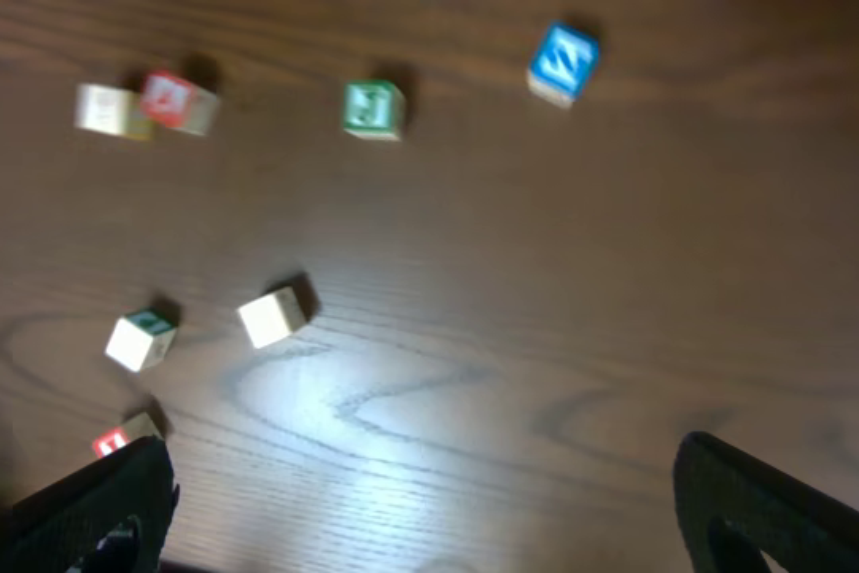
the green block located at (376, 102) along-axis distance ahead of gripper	25.8 cm
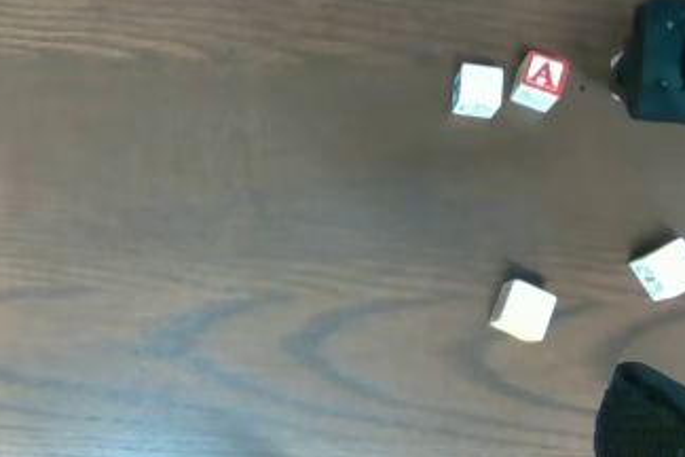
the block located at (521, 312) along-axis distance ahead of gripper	28.7 cm
